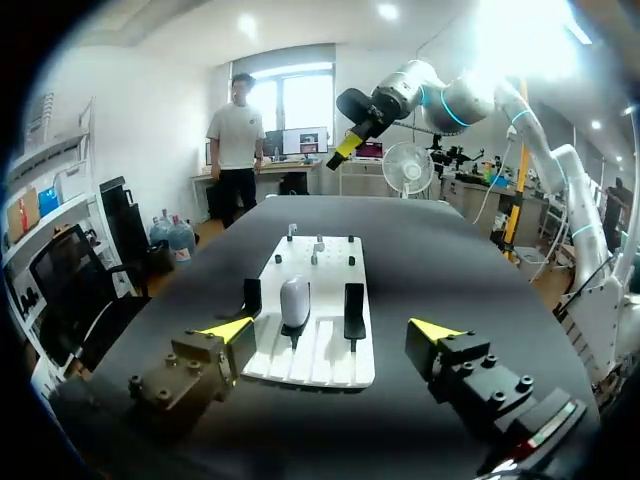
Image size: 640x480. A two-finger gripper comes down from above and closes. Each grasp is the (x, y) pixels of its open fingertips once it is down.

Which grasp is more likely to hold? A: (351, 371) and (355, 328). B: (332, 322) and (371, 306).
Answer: B

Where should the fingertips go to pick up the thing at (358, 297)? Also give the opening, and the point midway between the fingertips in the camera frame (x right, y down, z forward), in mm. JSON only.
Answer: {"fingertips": [[333, 323], [372, 324]], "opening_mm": 42, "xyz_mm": [25, 84, 212]}

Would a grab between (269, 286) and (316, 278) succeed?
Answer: No

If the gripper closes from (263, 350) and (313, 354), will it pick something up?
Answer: No

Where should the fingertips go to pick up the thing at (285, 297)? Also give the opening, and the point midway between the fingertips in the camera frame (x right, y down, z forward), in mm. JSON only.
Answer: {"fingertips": [[274, 308], [317, 310]], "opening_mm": 44, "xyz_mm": [-34, 65, 200]}

